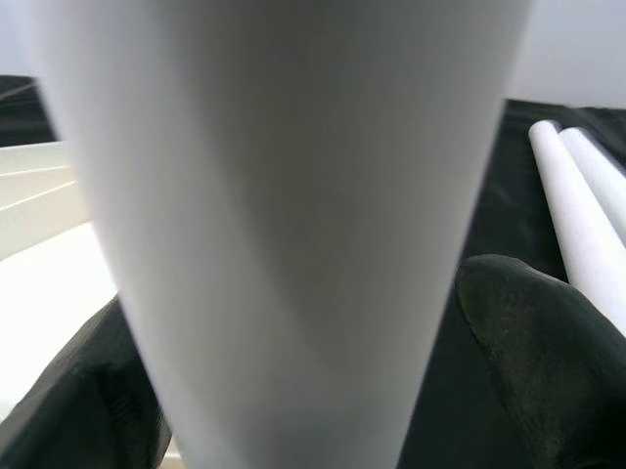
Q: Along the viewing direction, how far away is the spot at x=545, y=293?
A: I'd say 7.2 cm.
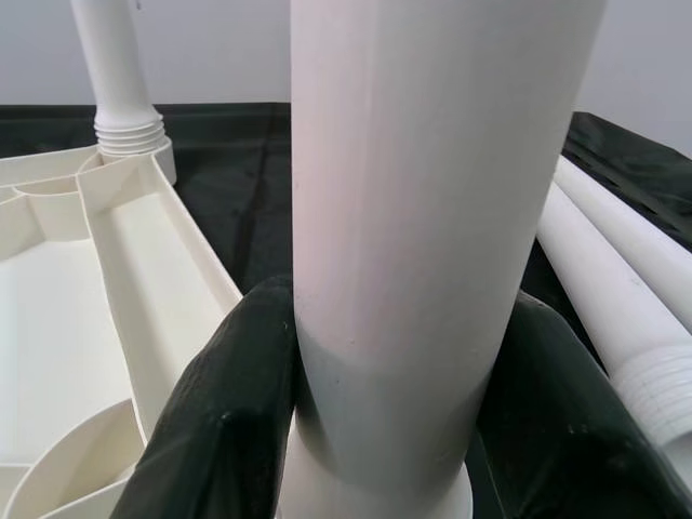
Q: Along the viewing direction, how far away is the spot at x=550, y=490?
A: I'd say 6.0 cm.
